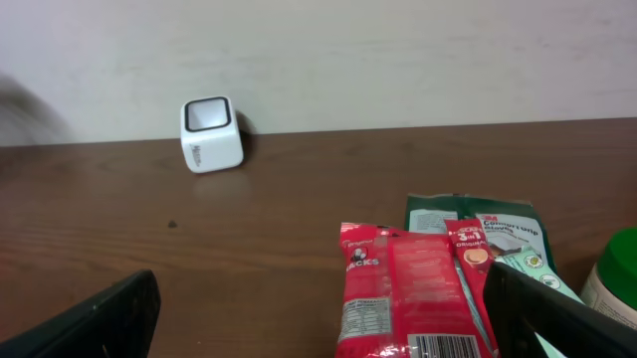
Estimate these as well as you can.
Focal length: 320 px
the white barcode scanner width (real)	8.5 centimeters
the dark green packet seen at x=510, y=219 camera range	33.9 centimeters
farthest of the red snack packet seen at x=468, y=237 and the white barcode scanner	The white barcode scanner
